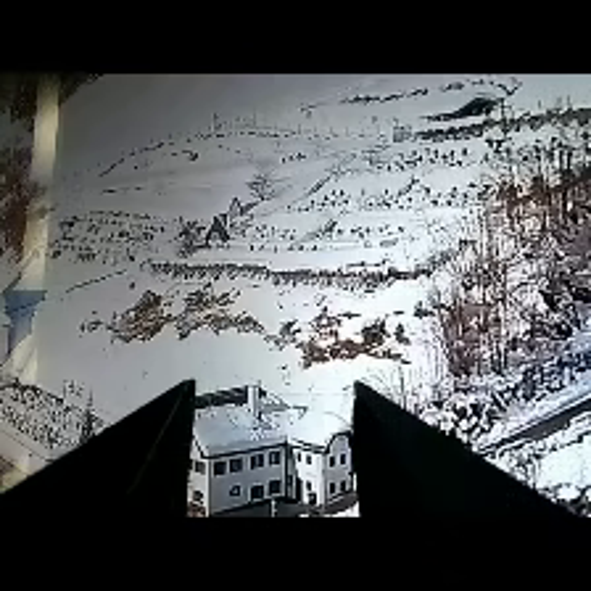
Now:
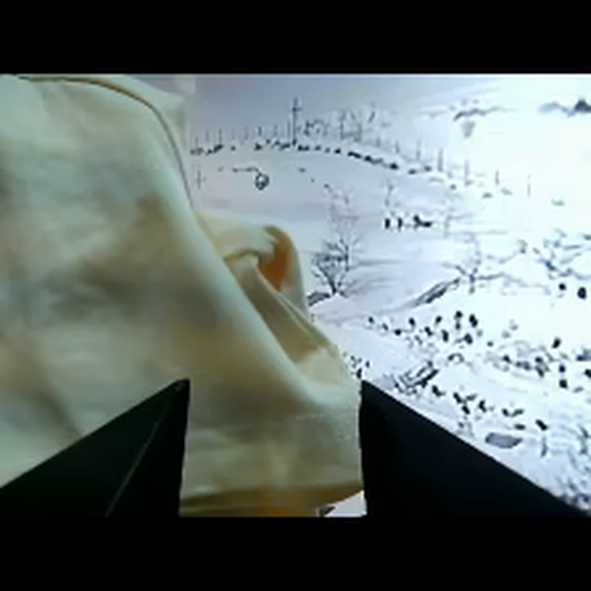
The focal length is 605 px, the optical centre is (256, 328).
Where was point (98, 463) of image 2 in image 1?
on the gripper
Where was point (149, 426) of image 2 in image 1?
on the gripper
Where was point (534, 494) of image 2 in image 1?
on the gripper
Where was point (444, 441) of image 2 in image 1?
on the gripper
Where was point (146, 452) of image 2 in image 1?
on the gripper
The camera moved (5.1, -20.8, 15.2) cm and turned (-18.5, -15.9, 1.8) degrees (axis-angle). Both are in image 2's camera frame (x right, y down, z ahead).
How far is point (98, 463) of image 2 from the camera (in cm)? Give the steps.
Same point in image 1: it moves with the camera, so can't triangulate
Depth ≈ 11.5 cm
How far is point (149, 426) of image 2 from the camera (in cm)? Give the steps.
Same point in image 1: it moves with the camera, so can't triangulate
Depth ≈ 13.4 cm
